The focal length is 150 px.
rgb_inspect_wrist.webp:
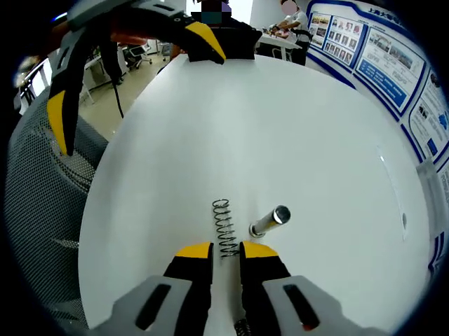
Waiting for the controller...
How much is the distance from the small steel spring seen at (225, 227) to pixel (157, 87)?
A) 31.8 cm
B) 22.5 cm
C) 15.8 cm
A
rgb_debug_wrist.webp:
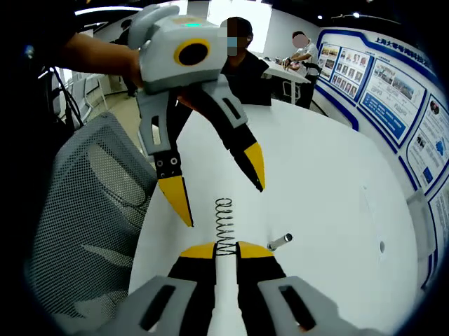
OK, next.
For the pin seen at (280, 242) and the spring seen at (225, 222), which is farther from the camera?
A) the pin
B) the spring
B
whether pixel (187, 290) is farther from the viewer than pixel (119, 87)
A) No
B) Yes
A
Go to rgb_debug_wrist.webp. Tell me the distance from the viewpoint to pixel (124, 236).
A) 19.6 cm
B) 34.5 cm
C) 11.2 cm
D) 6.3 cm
A
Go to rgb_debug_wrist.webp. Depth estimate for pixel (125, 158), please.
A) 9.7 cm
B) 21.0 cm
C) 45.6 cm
B
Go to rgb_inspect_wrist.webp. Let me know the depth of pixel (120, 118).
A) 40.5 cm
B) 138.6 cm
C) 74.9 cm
B
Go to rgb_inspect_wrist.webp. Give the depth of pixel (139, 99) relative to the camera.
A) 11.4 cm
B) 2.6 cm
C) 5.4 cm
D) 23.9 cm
D
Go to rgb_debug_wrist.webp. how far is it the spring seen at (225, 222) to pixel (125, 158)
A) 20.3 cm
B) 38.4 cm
A
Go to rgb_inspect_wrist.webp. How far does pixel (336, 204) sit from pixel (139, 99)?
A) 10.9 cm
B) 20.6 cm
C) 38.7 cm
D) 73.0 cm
C
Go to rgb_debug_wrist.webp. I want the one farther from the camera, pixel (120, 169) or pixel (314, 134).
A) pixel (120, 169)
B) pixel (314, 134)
B
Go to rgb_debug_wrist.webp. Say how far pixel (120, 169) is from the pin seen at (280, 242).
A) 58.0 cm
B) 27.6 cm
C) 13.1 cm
B
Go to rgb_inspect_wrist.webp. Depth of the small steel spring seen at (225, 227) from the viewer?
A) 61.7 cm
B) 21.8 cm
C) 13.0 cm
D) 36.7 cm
C
